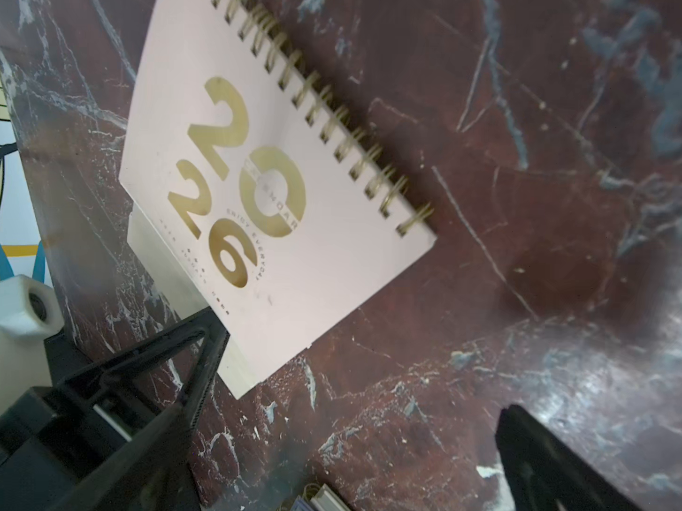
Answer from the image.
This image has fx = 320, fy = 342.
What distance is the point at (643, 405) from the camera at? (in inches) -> About 4.0 in.
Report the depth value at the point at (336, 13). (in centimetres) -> Its depth is about 10.9 cm.
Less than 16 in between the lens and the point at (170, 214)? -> Yes.
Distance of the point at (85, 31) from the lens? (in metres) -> Approximately 0.199 m.
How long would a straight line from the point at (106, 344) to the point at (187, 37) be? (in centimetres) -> approx 41.5 cm
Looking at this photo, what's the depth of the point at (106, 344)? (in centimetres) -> Approximately 41.8 cm.
